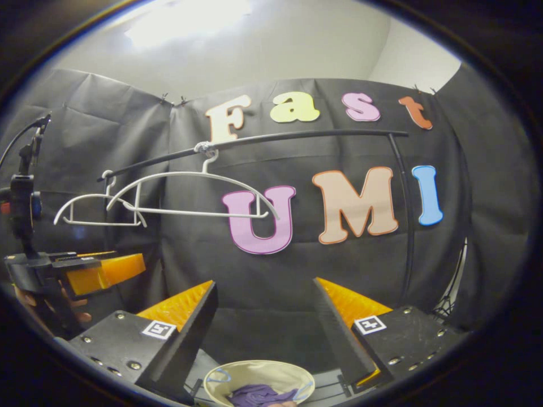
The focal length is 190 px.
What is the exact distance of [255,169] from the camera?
2.444 ft

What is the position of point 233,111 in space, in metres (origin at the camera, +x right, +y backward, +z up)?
(-0.191, -0.831, 0.556)

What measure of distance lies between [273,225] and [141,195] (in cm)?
65.0

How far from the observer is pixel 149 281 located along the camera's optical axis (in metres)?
0.65

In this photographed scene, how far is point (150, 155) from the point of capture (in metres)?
0.72

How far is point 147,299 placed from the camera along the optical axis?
1.978ft

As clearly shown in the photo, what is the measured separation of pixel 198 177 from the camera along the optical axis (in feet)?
2.61

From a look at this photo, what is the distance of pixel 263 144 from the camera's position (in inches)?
29.85

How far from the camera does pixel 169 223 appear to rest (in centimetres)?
78.1

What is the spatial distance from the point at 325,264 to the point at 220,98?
113.4 centimetres

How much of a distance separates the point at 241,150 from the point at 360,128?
56.8 centimetres

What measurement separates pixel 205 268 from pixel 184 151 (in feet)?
1.90

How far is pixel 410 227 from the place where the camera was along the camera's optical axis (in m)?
0.34

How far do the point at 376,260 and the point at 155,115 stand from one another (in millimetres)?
1356

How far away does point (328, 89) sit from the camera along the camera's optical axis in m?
0.79

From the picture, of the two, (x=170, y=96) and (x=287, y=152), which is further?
(x=170, y=96)

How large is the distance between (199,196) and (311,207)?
0.49 m

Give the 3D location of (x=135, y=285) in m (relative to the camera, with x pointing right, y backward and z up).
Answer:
(-0.612, -0.568, -0.423)

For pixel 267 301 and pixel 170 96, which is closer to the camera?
pixel 267 301

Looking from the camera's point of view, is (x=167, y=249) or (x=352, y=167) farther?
(x=167, y=249)

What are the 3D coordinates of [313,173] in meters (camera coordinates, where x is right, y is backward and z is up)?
(0.165, -0.697, 0.136)
